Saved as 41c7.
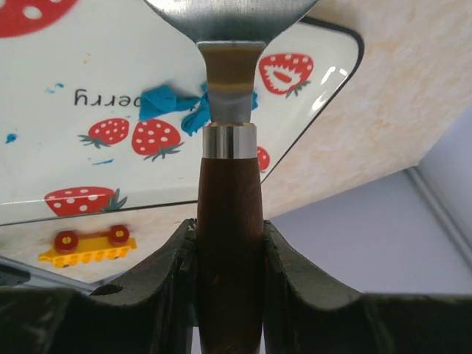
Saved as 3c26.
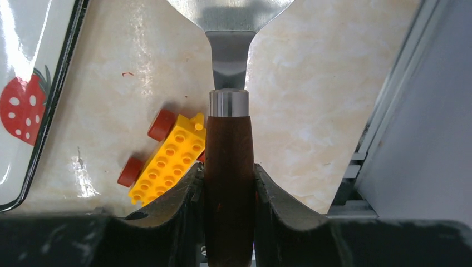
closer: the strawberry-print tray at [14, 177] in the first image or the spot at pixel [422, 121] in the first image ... The strawberry-print tray at [14, 177] in the first image
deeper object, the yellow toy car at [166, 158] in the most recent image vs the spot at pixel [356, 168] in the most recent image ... The spot at pixel [356, 168] in the most recent image
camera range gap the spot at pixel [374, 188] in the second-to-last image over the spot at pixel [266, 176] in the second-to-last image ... 277 millimeters
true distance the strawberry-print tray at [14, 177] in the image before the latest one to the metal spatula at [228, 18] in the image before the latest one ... 267 millimeters
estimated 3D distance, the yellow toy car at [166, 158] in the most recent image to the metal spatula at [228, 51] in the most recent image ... 127 millimeters
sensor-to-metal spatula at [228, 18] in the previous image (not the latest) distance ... 109 millimeters
